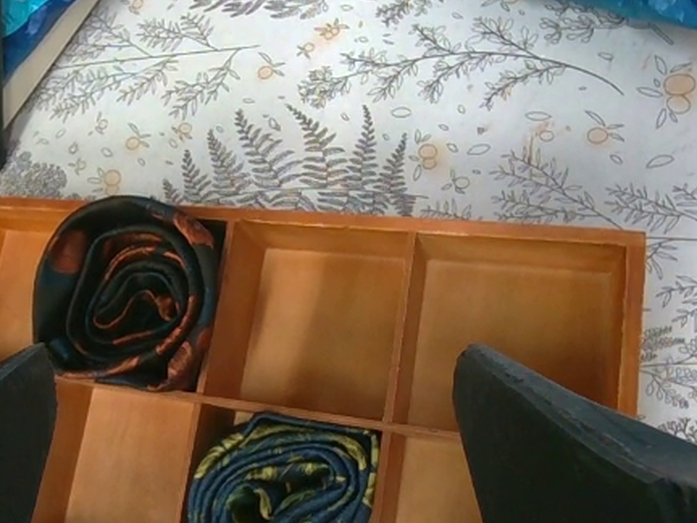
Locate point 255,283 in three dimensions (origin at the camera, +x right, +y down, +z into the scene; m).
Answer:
(-0.048, 0.011, 0.350)

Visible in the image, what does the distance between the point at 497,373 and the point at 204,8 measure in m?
0.355

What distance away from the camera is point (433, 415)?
1.055ft

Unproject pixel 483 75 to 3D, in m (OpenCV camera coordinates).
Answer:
(0.066, -0.094, 0.366)

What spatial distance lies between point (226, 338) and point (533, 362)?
0.452 feet

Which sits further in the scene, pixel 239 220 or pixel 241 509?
pixel 239 220

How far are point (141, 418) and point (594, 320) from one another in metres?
0.222

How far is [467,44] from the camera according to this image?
373 mm

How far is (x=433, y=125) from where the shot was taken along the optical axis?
365 mm

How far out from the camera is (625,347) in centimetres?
27.3

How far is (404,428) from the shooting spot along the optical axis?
11.09 inches

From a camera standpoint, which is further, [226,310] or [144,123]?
[144,123]

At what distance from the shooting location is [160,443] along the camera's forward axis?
343mm

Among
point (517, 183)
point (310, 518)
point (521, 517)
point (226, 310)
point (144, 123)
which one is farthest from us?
point (144, 123)

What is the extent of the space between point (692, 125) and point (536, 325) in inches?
4.58

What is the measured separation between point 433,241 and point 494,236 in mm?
29

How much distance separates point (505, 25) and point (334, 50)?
0.293 ft

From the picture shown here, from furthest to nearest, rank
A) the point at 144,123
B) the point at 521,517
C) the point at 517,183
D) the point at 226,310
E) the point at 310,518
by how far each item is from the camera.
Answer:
the point at 144,123
the point at 517,183
the point at 226,310
the point at 310,518
the point at 521,517

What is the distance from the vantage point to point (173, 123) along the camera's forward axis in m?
0.399

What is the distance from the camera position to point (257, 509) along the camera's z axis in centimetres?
28.3

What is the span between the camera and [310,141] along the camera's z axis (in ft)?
1.237

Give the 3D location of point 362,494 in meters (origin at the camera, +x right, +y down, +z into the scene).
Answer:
(0.005, 0.091, 0.274)

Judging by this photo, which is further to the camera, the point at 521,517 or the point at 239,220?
the point at 239,220
